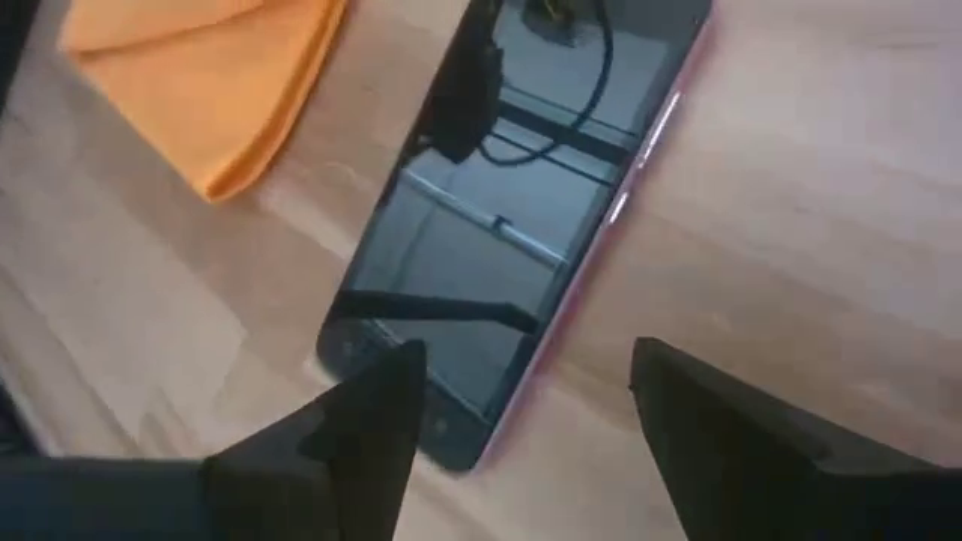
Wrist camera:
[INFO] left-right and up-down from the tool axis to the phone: left: 1.0 cm and up: 1.5 cm
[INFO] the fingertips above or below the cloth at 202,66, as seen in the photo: below
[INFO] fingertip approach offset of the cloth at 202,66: 12.2 cm
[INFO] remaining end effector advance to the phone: 4.1 cm
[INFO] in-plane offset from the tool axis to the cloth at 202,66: left: 12.8 cm and up: 6.6 cm
